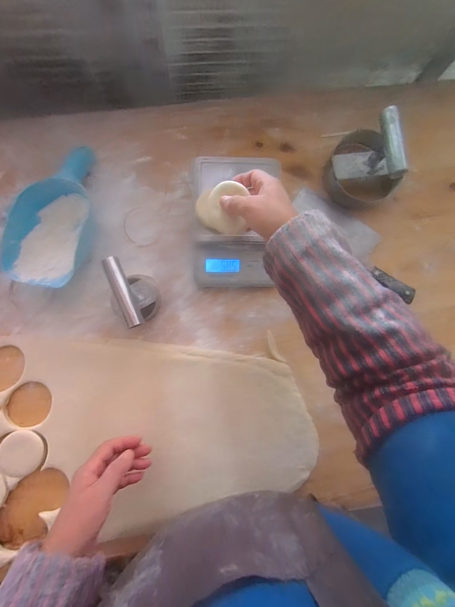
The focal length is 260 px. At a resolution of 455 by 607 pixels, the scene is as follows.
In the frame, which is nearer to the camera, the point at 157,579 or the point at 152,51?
the point at 157,579

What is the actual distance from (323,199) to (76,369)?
0.548m

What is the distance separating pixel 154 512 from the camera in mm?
408

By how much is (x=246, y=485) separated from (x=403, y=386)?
313mm

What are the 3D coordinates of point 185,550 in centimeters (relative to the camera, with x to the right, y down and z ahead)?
(-3.8, 22.2, 23.2)

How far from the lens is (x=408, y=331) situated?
0.255 m

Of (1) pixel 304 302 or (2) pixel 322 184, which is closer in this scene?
(1) pixel 304 302

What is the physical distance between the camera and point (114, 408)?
1.410 ft

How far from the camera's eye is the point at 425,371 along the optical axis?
24.5 cm

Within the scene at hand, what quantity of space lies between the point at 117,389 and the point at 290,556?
0.337m

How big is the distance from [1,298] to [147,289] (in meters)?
0.258

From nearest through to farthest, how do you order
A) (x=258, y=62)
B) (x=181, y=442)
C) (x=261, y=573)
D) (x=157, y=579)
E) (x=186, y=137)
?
(x=261, y=573), (x=157, y=579), (x=181, y=442), (x=186, y=137), (x=258, y=62)

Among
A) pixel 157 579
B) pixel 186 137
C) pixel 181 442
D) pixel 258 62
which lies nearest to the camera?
pixel 157 579

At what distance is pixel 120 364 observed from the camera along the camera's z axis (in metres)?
0.442

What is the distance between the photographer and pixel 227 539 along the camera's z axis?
216 millimetres

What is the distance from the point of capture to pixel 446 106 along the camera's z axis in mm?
522

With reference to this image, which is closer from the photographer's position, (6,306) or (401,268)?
(6,306)

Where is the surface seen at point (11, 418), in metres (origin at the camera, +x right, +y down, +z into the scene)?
(-0.356, 0.189, 0.424)

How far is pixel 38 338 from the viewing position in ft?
1.456

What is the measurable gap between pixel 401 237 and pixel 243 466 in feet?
1.696

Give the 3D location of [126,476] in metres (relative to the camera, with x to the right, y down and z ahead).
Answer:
(-0.144, 0.248, 0.368)

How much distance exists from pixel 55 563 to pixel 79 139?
622mm

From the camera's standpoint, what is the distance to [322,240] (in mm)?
282
